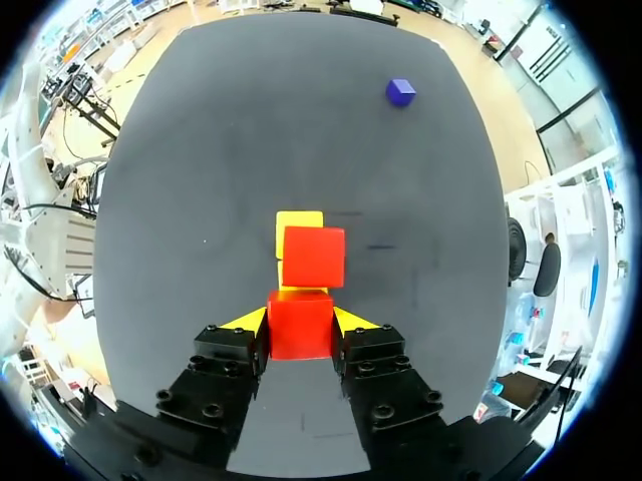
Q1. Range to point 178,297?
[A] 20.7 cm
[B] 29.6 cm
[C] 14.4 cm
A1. [A]

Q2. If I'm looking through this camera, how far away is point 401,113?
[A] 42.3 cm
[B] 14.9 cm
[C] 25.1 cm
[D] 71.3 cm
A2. [C]

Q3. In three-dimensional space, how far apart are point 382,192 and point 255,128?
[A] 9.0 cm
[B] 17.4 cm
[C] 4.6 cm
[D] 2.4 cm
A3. [B]

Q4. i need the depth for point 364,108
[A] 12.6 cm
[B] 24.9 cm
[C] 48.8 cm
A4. [B]

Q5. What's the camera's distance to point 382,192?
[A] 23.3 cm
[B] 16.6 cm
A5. [A]

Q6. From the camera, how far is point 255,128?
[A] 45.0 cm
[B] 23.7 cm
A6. [B]

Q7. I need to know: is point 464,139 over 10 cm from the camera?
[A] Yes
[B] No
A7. [A]

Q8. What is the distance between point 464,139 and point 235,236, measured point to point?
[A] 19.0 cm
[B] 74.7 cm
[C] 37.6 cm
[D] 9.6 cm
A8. [C]

